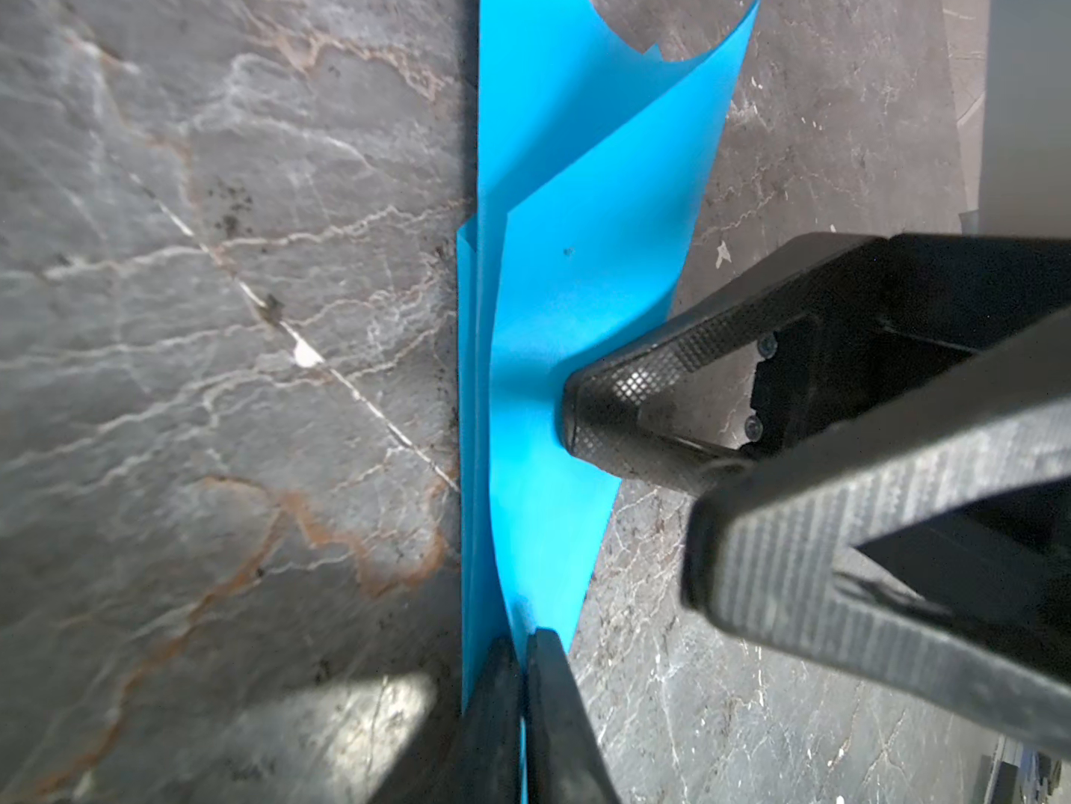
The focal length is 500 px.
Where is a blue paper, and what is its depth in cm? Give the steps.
Position in the image: (554, 107)
Opposite edges: (463, 675), (609, 29)
Size in pixels = √((609 − 463)² + (675 − 29)²) = 662 px
Real size ≈ 14.0 cm
Depth = focal length × real size ÷ size in pixels = 500 × 14.0 ÷ 662 = 10.6 cm
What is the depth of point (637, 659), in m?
0.124
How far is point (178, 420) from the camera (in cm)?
6.7
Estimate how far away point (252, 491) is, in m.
0.073
